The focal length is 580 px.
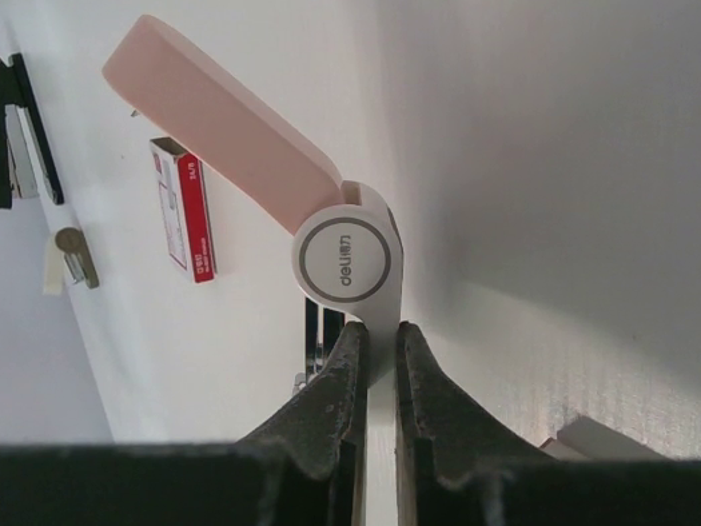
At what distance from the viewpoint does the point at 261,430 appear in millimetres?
82

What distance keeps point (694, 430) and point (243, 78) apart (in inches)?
7.43

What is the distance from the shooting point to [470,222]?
0.14 meters

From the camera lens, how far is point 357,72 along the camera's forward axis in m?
0.17

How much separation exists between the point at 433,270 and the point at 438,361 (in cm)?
2.9

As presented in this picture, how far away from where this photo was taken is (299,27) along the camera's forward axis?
0.18 m

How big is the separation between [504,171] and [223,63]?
0.15 metres

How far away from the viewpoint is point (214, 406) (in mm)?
391

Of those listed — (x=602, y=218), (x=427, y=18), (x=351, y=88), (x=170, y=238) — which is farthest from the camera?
(x=170, y=238)

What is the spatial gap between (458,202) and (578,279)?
0.04m

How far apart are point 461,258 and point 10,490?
12.8cm

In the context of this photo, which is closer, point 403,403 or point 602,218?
point 403,403

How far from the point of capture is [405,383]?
10.2 centimetres

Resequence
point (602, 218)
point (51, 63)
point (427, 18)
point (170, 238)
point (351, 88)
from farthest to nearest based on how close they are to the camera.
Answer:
1. point (51, 63)
2. point (170, 238)
3. point (351, 88)
4. point (427, 18)
5. point (602, 218)

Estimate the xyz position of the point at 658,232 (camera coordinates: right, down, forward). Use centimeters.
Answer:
(5.9, -0.6, 10.5)

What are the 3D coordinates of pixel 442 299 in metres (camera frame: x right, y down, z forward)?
(0.027, 0.011, 0.163)

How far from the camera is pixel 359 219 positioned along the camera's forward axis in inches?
4.99

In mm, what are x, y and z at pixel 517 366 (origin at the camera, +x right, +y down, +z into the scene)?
(43, 27, 145)

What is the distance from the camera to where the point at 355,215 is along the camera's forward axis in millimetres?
126

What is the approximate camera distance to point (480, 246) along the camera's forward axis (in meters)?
0.14

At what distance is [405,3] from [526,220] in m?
0.06

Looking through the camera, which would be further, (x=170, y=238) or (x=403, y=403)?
(x=170, y=238)
